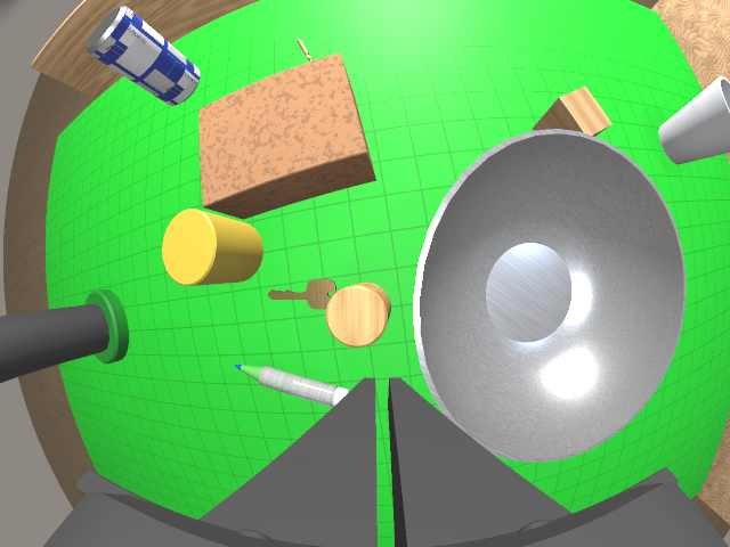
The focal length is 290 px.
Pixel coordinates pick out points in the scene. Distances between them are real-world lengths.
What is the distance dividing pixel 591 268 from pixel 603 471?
0.750 feet

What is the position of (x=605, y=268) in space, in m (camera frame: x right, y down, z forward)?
(0.185, -0.004, 0.173)

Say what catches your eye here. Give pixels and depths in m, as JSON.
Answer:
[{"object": "box", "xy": [283, 140], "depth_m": 0.165}, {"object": "cylinder", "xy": [358, 315], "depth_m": 0.169}, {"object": "block", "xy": [575, 114], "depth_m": 0.142}, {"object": "key", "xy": [311, 294], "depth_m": 0.220}, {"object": "bowl", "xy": [549, 295], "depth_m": 0.194}, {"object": "marker", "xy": [295, 384], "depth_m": 0.209}]

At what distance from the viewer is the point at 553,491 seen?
7.63 inches

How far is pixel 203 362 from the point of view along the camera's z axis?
23.9 centimetres

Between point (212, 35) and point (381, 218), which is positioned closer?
point (381, 218)

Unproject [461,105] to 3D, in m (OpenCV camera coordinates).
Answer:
(0.079, -0.138, 0.204)

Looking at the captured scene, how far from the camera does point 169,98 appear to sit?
22.2 cm

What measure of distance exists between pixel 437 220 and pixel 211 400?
0.847ft

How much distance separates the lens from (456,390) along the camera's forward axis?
0.521 ft

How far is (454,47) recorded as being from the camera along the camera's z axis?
0.20 metres

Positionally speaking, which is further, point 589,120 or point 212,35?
point 212,35

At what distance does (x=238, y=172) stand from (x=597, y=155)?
0.739 ft

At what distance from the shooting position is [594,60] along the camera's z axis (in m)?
0.18

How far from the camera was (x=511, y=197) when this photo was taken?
0.18 m

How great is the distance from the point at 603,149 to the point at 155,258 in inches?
14.90

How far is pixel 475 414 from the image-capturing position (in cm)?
15.1

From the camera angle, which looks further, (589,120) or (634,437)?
(634,437)
